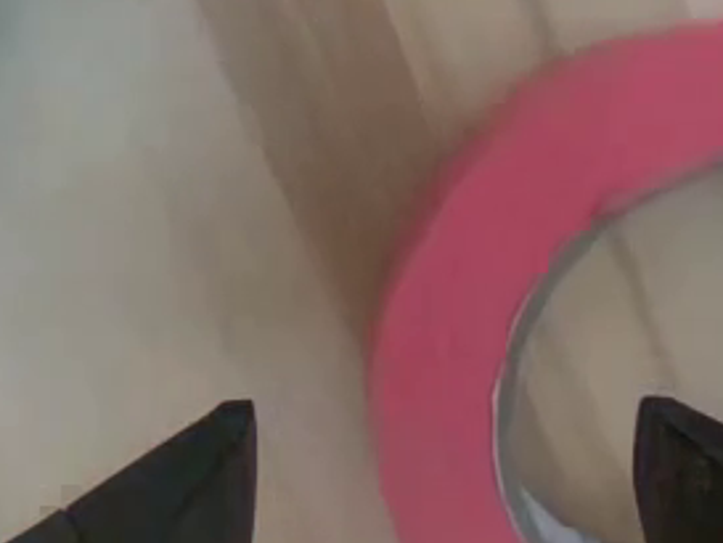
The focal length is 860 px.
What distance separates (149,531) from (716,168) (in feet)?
0.294

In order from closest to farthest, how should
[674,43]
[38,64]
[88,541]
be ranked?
[88,541] < [674,43] < [38,64]

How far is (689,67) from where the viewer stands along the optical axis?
11.5cm

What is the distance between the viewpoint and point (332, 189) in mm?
141

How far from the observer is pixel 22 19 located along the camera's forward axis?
134 millimetres

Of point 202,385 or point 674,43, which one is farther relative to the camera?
point 202,385

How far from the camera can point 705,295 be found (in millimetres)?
147

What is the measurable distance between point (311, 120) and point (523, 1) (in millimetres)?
39

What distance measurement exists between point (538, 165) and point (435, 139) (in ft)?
0.091

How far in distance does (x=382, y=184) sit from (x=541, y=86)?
0.099ft

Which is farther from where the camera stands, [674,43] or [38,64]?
[38,64]

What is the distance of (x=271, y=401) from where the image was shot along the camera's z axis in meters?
0.149

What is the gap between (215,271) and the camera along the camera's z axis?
0.144 metres

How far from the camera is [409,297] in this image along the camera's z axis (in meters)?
0.119

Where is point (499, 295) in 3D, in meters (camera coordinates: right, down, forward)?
(0.019, 0.003, 0.119)

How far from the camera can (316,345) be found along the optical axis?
14.7cm

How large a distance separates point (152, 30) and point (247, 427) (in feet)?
0.232

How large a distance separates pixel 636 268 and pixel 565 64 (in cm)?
3.7

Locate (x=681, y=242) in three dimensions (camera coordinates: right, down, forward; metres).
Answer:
(0.055, -0.005, 0.145)

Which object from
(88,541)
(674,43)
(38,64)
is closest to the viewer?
(88,541)

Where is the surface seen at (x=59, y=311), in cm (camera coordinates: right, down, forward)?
(-5.1, 0.7, 14.4)

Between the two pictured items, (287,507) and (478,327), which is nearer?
(478,327)

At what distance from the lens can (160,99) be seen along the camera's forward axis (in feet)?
0.451
